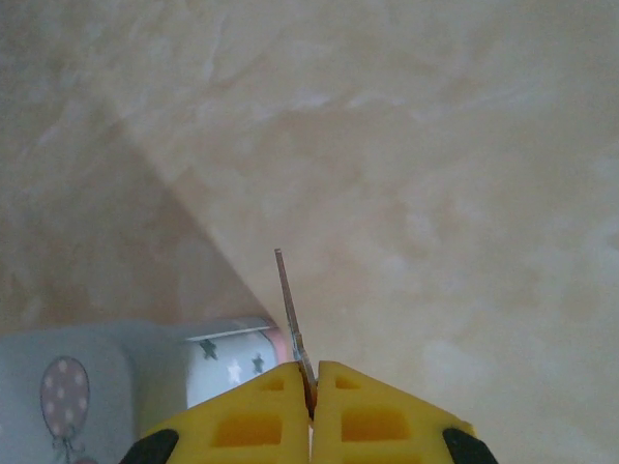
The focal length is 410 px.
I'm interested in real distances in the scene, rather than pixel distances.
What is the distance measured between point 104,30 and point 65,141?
0.063 m

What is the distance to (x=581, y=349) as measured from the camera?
117 mm

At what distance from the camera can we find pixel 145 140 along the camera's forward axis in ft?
0.628

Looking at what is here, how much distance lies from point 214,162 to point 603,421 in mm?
160

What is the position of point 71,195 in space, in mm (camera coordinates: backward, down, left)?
(-206, -19, 122)

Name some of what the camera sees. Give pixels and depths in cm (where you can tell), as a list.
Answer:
- key (291,311)
- tin (55,404): 8.8 cm

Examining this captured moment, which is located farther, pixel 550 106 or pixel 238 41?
pixel 238 41

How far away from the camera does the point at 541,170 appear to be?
12.7 centimetres

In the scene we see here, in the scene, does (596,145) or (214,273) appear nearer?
(596,145)

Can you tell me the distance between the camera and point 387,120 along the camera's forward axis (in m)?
0.148

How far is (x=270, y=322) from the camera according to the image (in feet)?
0.502

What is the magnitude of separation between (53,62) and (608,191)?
270 millimetres

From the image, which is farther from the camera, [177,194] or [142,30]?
[142,30]

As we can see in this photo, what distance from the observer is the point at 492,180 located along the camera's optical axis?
13.2 centimetres

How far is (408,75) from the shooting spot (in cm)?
14.7

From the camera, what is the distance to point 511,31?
0.136 metres

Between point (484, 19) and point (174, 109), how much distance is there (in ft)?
0.436

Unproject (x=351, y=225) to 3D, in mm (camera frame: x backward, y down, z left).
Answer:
(-148, -2, -15)
